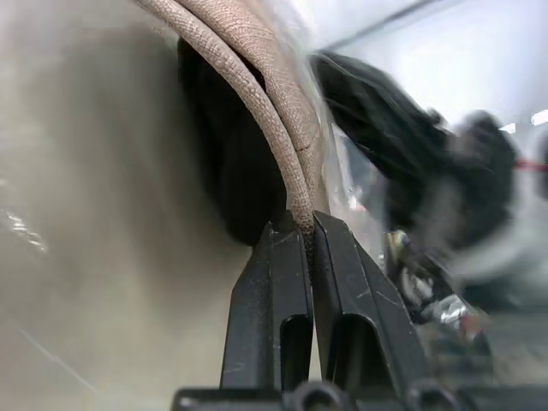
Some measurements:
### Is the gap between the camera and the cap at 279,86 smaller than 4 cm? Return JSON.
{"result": false}

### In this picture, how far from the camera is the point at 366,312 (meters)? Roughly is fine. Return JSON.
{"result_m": 0.06}

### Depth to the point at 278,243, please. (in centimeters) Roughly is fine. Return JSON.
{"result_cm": 8}

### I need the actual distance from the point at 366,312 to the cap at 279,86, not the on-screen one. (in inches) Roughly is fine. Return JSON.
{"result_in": 2}

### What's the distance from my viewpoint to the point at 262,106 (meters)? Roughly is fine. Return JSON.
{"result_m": 0.08}

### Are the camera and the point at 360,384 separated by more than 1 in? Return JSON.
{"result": true}

